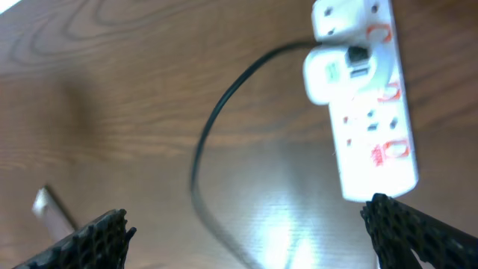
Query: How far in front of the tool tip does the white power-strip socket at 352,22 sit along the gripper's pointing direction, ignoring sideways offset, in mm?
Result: Close to 176 millimeters.
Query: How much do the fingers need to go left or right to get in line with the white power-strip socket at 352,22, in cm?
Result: 10.7 centimeters right, approximately.
